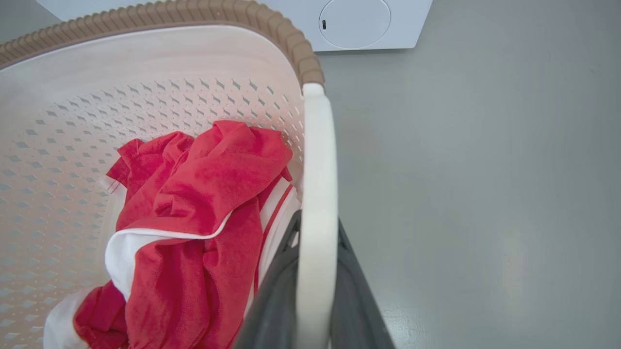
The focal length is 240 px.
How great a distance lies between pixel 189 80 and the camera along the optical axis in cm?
16.7

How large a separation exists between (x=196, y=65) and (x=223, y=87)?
2.1cm

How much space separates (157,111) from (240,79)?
86 mm

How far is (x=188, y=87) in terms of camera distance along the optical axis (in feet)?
0.563

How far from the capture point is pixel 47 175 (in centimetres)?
19.2

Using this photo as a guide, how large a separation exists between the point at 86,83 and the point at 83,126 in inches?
1.77

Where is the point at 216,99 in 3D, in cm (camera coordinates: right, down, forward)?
(-7.2, -7.1, 17.7)

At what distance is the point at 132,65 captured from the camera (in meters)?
0.160

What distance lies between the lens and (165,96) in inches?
7.09

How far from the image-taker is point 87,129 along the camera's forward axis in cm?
20.0

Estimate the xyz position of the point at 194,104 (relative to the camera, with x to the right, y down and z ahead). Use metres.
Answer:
(-0.091, -0.070, 0.184)

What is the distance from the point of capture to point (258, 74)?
0.492ft

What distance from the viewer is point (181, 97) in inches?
7.06

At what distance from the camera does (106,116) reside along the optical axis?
197 millimetres

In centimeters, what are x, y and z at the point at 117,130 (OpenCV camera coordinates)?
(-17.5, -5.7, 20.8)
